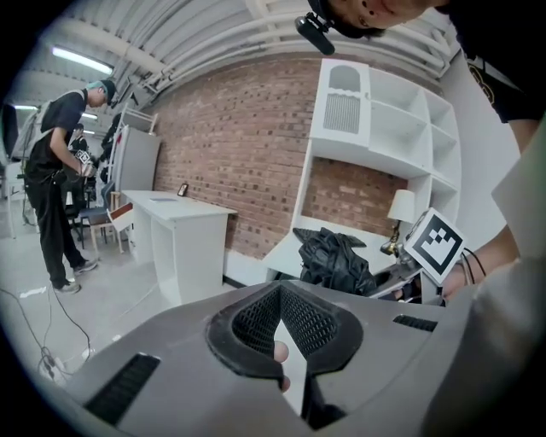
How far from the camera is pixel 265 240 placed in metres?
1.05

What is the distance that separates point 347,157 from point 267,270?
0.77m

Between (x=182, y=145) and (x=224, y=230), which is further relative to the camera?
(x=182, y=145)

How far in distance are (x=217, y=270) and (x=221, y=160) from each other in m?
1.00

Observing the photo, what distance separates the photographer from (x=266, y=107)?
926mm

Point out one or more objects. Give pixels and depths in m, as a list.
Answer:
- umbrella (333, 260): 0.183 m

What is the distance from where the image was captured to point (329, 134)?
0.55m

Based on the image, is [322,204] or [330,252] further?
[322,204]

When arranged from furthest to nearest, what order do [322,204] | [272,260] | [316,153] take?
1. [322,204]
2. [316,153]
3. [272,260]

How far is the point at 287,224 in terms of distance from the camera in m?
0.99

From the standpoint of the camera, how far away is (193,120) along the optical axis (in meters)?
1.18

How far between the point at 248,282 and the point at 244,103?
5.595 feet

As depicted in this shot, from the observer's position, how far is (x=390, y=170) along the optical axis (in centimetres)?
62.4

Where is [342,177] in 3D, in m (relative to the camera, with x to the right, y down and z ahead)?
(0.467, -0.279, 0.830)

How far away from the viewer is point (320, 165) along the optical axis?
86.4 cm

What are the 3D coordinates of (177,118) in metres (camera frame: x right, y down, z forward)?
(-1.367, -1.386, 1.270)

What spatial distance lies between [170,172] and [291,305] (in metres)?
2.01

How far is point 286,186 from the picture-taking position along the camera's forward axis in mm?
959
